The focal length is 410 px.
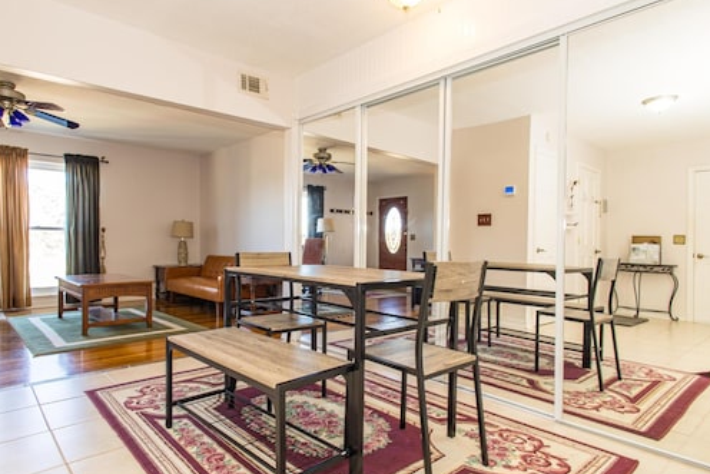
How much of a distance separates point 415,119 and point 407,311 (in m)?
2.36

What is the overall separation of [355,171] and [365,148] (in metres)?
0.23

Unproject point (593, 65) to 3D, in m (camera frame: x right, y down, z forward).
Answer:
(1.77, -1.27, 3.21)

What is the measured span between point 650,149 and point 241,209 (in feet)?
16.6

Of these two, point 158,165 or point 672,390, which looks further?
point 158,165

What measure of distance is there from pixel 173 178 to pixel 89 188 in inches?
54.4

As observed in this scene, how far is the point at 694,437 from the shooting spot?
2.20 m

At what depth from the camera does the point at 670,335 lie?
3.31 metres

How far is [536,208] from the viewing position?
3345 mm

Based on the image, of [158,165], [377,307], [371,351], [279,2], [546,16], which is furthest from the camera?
[158,165]

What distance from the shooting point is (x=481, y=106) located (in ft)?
11.1

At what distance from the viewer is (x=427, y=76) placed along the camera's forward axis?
3209 millimetres

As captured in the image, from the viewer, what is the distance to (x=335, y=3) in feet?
9.98

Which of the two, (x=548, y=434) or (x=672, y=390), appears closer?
(x=548, y=434)

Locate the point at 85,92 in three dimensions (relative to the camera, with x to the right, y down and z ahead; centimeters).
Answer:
(-287, -153, 433)

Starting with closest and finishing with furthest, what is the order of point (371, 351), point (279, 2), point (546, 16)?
point (371, 351)
point (546, 16)
point (279, 2)

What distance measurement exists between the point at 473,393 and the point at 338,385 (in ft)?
3.00

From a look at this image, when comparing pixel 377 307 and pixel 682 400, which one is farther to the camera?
pixel 377 307

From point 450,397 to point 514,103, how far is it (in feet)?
7.76

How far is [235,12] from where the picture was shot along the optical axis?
10.3ft

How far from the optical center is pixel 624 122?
3547mm

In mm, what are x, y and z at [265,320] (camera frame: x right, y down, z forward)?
(-614, 568, 2785)

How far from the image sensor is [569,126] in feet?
8.95
